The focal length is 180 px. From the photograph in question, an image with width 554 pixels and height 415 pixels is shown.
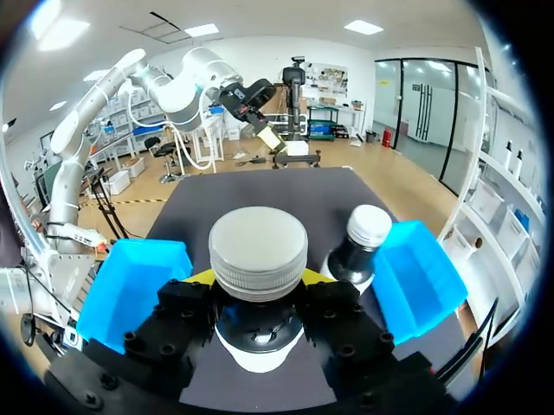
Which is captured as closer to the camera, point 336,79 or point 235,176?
point 235,176

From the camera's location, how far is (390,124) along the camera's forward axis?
10.843 feet

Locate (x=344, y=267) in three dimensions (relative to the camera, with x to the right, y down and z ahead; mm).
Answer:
(81, 68, 168)

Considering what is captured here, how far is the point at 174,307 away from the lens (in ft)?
0.21

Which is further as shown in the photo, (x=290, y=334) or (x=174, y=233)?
(x=174, y=233)

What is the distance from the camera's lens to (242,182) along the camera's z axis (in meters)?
0.60

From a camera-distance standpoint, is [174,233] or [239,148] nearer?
[174,233]

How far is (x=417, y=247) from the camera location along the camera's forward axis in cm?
30.6

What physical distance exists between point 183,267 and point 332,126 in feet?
13.84

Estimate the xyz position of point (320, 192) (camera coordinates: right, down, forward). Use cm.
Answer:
(16.8, -3.0, 55.2)

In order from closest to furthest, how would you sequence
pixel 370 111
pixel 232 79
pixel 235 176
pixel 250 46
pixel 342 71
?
pixel 232 79 < pixel 235 176 < pixel 250 46 < pixel 342 71 < pixel 370 111

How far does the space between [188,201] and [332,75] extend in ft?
14.62

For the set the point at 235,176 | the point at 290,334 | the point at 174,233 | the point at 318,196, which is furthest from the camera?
the point at 235,176

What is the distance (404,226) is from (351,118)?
454.2 centimetres

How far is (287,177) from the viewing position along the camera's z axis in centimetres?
63.2

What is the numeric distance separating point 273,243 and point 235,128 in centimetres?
411.6

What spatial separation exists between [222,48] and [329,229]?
4.31m

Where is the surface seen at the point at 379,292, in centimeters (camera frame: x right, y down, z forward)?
(19.8, 15.9, 24.7)

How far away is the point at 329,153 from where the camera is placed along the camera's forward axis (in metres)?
2.98

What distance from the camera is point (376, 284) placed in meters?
0.26

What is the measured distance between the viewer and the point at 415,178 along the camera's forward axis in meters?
2.25

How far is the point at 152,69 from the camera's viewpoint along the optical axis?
1.452 feet

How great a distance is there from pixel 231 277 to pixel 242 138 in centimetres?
397.6
